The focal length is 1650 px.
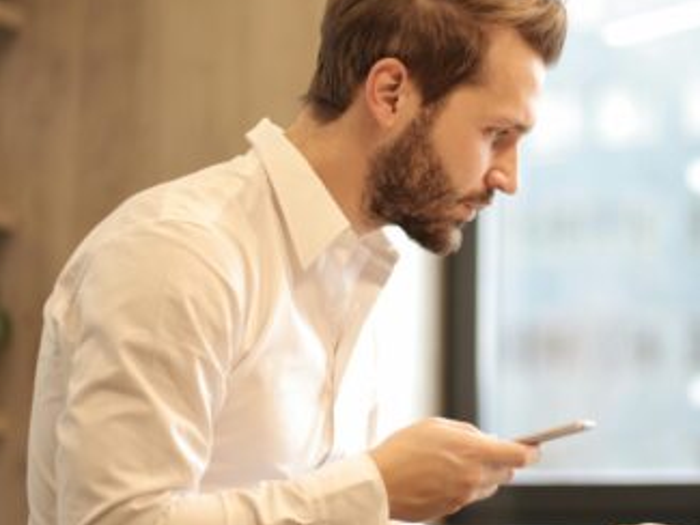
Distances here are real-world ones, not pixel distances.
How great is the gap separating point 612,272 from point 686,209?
212mm

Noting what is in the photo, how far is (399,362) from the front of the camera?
3.45 m

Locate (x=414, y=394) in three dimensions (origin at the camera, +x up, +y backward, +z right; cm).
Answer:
(-28, -352, 14)

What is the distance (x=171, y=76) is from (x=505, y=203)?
2.62 feet

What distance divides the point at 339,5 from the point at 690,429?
69.2 inches

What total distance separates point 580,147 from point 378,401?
160cm

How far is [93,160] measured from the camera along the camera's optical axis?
3602mm

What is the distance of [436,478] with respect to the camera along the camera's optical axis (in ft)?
5.03

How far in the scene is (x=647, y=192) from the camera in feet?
11.7

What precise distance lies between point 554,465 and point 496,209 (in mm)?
591

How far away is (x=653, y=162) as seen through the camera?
141 inches

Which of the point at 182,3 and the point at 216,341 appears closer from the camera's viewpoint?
the point at 216,341

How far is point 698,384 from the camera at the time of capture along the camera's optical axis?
347 centimetres

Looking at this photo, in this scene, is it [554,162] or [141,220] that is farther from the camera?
[554,162]

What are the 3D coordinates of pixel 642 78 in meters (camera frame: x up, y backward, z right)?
(0.41, -3.60, 0.65)

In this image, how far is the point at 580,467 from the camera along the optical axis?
3562mm

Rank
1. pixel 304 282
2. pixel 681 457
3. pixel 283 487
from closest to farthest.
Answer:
pixel 283 487
pixel 304 282
pixel 681 457

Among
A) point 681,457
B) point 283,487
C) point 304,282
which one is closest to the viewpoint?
point 283,487

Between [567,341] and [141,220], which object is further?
[567,341]

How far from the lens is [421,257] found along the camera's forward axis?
11.7 feet

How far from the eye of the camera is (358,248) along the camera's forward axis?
1.99 m

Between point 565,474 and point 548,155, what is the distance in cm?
71

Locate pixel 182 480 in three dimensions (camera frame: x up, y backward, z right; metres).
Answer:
(-0.20, -1.56, -0.16)
